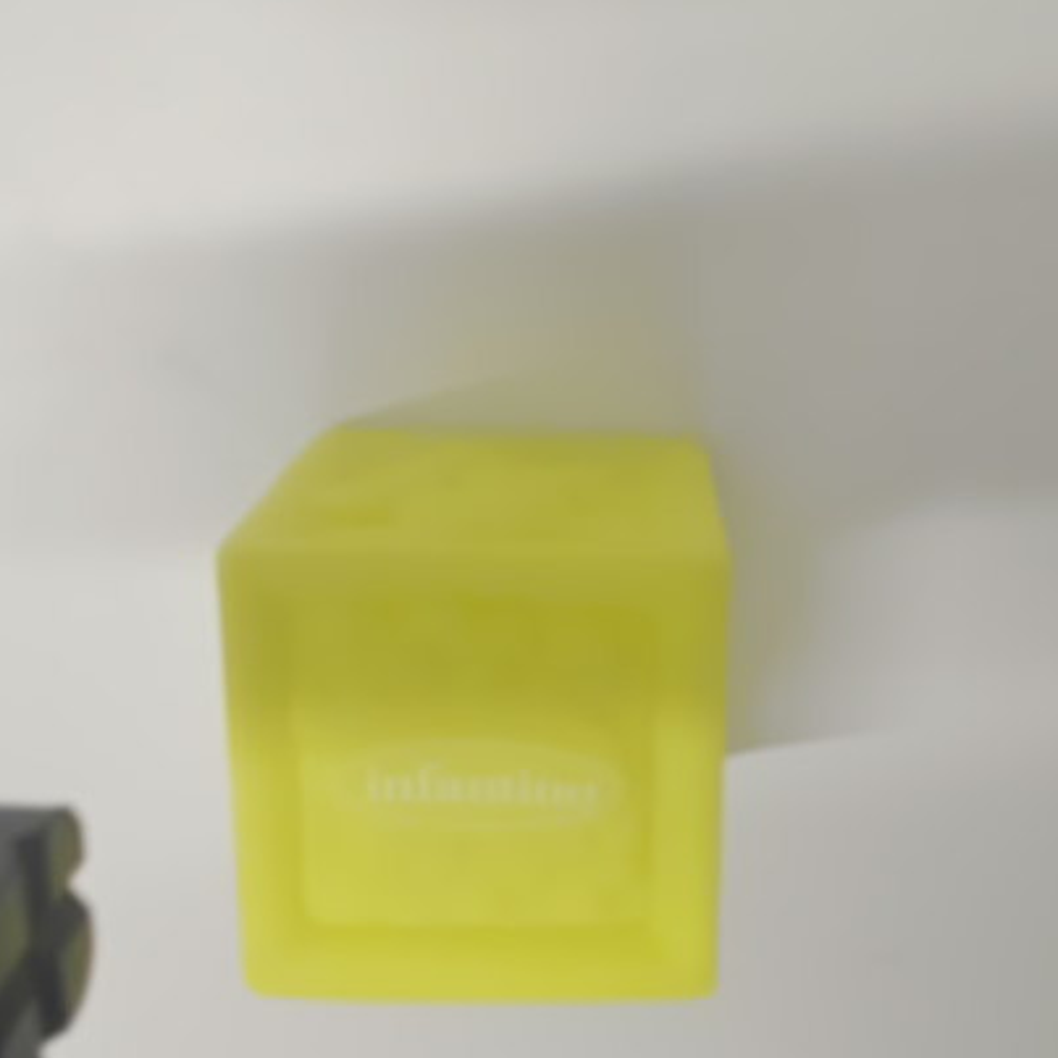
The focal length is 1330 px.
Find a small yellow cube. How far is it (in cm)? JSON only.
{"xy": [479, 620], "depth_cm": 14.9}
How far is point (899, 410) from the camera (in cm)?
19.1
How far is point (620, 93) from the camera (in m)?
0.179
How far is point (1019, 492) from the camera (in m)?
0.194
